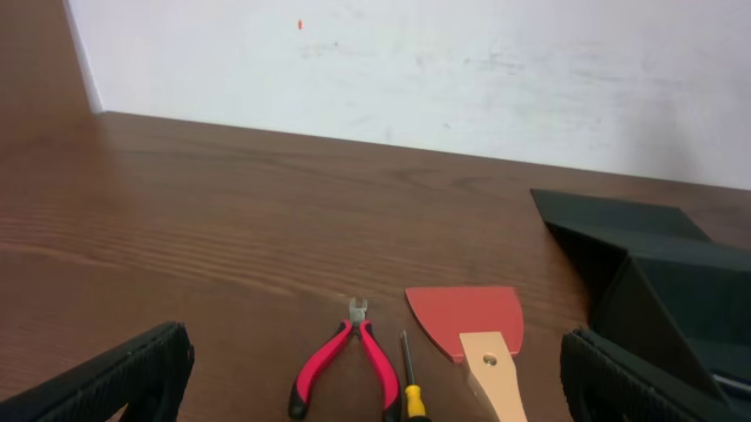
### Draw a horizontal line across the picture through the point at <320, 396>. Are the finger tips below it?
no

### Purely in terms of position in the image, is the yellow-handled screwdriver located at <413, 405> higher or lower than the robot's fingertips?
lower

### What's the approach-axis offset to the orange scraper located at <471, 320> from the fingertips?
0.165 metres

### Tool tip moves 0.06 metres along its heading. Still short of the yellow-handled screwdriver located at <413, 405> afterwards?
yes

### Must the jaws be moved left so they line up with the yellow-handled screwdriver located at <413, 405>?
no

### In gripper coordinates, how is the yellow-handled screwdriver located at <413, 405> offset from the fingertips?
right by 0.023 metres / down by 0.146 metres / forward by 0.093 metres

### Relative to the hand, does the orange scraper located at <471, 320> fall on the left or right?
right

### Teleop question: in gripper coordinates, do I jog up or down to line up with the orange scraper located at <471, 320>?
down

